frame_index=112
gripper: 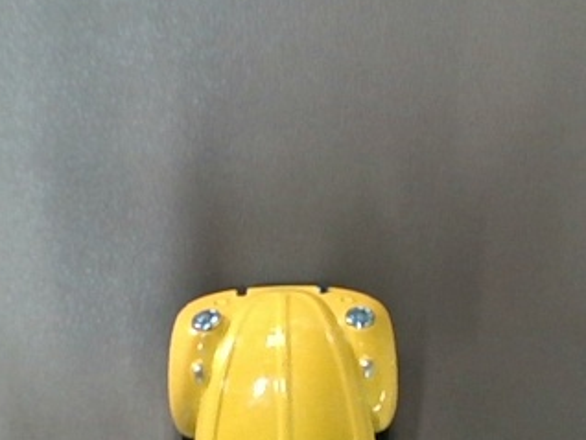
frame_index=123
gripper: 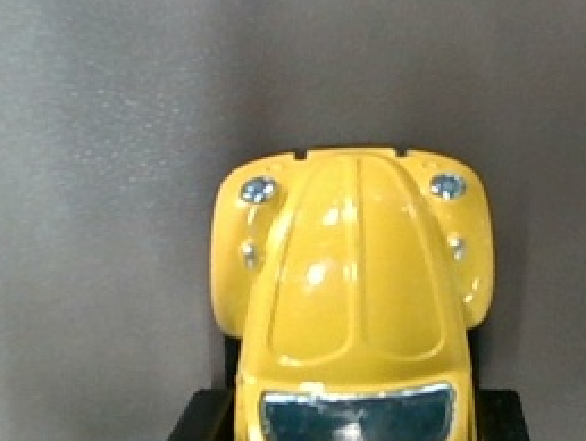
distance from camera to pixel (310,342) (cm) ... 13
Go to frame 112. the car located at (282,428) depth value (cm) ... 13
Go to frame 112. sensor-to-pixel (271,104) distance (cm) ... 16
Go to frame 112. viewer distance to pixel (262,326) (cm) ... 14
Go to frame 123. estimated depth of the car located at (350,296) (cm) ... 13
